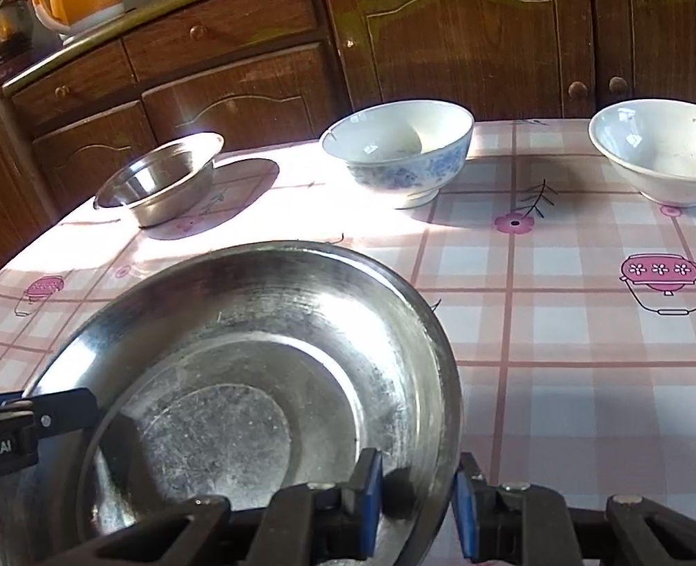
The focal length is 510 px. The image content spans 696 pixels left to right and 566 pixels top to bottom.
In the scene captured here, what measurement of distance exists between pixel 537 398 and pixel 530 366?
0.93 inches

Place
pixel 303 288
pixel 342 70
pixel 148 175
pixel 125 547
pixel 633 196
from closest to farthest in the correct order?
pixel 125 547 → pixel 303 288 → pixel 633 196 → pixel 148 175 → pixel 342 70

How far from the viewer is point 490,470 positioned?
226mm

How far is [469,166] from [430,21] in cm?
31.6

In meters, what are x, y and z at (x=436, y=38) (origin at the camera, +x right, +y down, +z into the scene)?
(0.115, -0.352, 0.669)

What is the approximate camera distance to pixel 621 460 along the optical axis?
0.207 metres

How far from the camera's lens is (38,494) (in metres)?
0.166

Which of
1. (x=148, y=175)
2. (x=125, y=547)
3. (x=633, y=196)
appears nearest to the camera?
(x=125, y=547)

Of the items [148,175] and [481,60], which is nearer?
[148,175]

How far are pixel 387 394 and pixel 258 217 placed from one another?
354 mm

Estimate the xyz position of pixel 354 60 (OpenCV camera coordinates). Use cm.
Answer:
(0.2, -33.6, 72.7)

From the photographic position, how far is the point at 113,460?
0.191 m

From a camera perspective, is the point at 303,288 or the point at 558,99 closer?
the point at 303,288

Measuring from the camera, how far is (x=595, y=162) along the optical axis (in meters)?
0.435

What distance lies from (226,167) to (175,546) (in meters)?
0.603

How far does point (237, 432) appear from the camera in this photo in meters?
0.188

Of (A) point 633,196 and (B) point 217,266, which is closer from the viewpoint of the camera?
(B) point 217,266

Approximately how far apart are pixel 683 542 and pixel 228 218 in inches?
19.46

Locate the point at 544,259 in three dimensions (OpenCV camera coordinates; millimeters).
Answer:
(138, -19, 345)

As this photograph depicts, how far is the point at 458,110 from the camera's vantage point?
428 millimetres

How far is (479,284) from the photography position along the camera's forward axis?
0.339 m

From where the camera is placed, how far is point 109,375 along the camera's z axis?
0.215 metres

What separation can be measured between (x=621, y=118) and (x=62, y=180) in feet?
3.653
